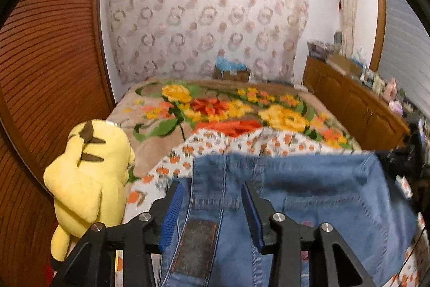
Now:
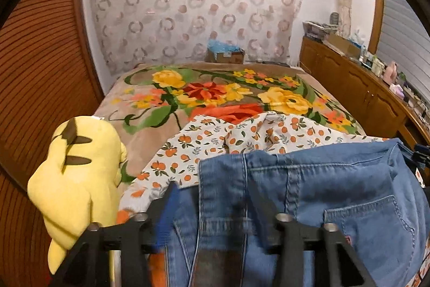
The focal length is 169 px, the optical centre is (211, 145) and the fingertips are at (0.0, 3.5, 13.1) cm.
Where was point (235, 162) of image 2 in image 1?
[218, 158]
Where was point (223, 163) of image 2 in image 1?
[209, 160]
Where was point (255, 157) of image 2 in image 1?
[232, 156]
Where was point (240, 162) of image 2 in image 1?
[221, 159]
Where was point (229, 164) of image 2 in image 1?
[214, 160]
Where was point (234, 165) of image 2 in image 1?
[217, 161]
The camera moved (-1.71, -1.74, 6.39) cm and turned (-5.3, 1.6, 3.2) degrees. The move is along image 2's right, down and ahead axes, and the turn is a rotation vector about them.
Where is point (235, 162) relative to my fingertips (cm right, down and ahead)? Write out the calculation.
Same point in image 1: (218, 158)
Lens distortion: small
Without the rotation = (218, 158) rotated by (5.3, -1.6, -3.2) degrees = (214, 142)
Parallax in x = 214 - 235 = -21 px
Pixels from centre = 214 - 211 = 3 px
Depth = (focal length * move right - pixels from centre * move ahead) / parallax = (169 * (-1.71) - 3 * 6.39) / (-21) = (-288.99 - 19.17) / (-21) = -308.16 / (-21) = 14.7 cm
Right of the camera = (x - centre x) * depth / focal length = (235 - 211) * 14.7 / 169 = 2.1 cm
Down from the camera = (y - centre y) * depth / focal length = (162 - 145) * 14.7 / 169 = 1.5 cm
From the fingertips = (right, down, depth) - fingertips = (2.1, 1.5, 14.7) - (0.0, 3.5, 13.1) = (2.1, -2.0, 1.6) cm
Between the fingers? no
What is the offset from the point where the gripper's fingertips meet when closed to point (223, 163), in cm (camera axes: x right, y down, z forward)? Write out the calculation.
Same point in image 1: (209, 160)
Lens distortion: small
Without the rotation = (209, 160) rotated by (5.3, -1.6, -3.2) degrees = (205, 145)
Parallax in x = 205 - 223 = -18 px
Pixels from centre = 205 - 211 = -6 px
Depth = (focal length * move right - pixels from centre * move ahead) / parallax = (169 * (-1.71) - (-6) * 6.39) / (-18) = (-288.99 - (-38.34)) / (-18) = -250.65 / (-18) = 13.9 cm
Right of the camera = (x - centre x) * depth / focal length = (223 - 211) * 13.9 / 169 = 1.0 cm
Down from the camera = (y - centre y) * depth / focal length = (163 - 145) * 13.9 / 169 = 1.5 cm
From the fingertips = (right, down, depth) - fingertips = (1.0, 1.5, 13.9) - (0.0, 3.5, 13.1) = (1.0, -2.0, 0.8) cm
Between the fingers? maybe
